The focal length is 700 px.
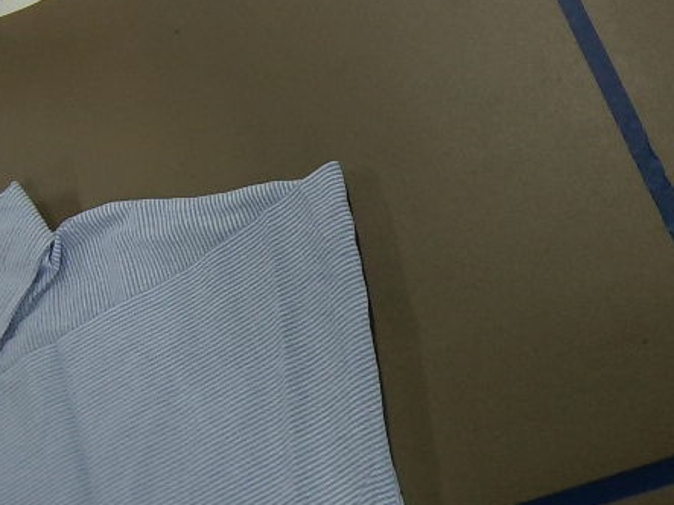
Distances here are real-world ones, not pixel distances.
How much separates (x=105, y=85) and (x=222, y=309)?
177mm

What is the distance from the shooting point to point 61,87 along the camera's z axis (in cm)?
46.1

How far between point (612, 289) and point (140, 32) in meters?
0.325

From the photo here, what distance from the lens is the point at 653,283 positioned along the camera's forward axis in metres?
0.306

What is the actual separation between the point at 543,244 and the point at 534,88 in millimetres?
80

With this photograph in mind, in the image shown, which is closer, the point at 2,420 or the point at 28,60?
the point at 2,420

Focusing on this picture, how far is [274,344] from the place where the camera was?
358 millimetres

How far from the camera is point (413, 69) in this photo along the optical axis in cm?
37.4

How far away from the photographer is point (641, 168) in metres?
0.319

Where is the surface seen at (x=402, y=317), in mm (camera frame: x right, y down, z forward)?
(32, 31, 343)

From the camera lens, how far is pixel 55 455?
388mm

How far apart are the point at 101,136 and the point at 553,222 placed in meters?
0.278

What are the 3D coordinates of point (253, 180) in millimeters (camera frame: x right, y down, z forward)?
(-47, -40, 393)

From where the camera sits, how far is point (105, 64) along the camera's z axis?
0.453m

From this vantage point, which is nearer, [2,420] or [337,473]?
[337,473]

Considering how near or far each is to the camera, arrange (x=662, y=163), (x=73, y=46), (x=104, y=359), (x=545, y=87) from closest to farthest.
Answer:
1. (x=662, y=163)
2. (x=545, y=87)
3. (x=104, y=359)
4. (x=73, y=46)

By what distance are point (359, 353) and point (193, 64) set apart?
0.211 m

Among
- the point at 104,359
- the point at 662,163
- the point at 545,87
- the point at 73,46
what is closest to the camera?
the point at 662,163

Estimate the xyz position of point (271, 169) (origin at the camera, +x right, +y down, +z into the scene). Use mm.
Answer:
(-36, -46, 390)

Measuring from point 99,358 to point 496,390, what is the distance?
217 millimetres

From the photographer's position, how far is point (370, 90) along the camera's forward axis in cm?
38.0

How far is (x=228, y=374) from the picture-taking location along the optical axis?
14.34 inches

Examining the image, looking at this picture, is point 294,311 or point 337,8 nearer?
point 294,311
